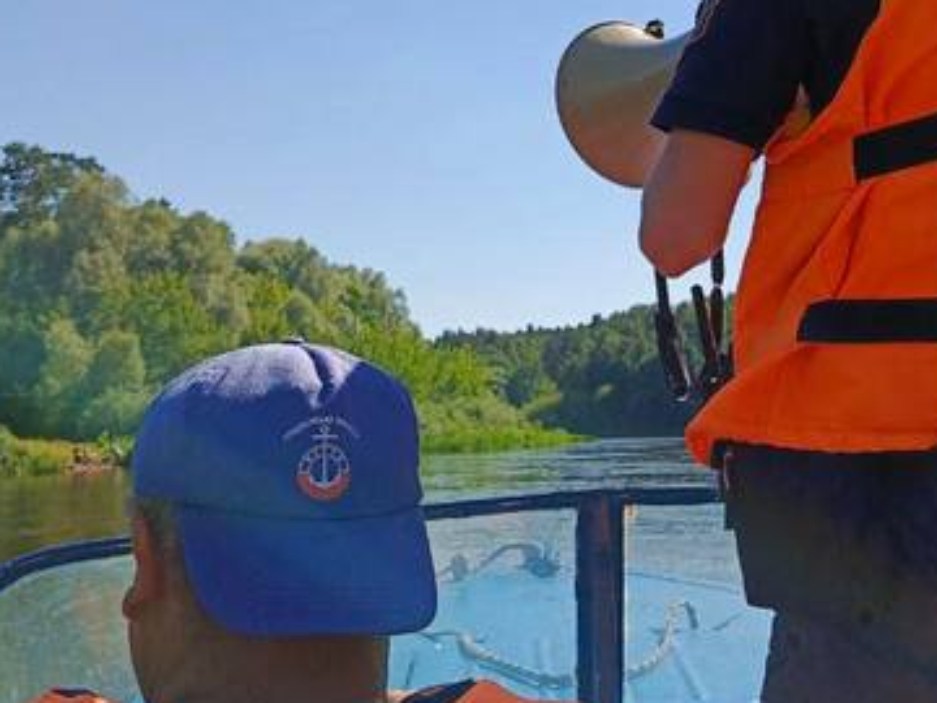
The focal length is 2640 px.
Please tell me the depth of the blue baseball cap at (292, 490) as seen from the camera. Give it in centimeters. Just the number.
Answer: 193.1
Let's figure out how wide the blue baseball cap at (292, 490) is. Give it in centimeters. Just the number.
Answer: 20.7
